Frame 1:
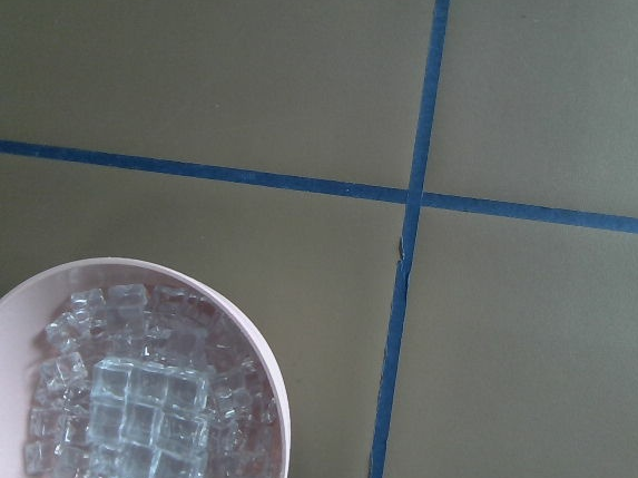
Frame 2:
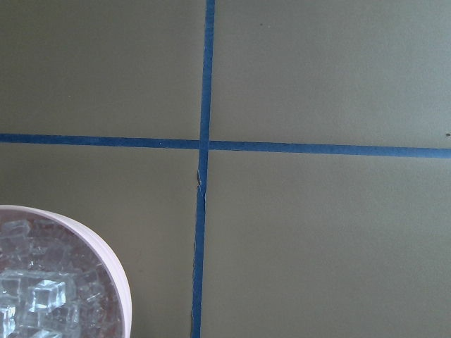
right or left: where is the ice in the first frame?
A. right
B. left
B

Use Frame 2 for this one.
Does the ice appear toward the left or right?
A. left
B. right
A

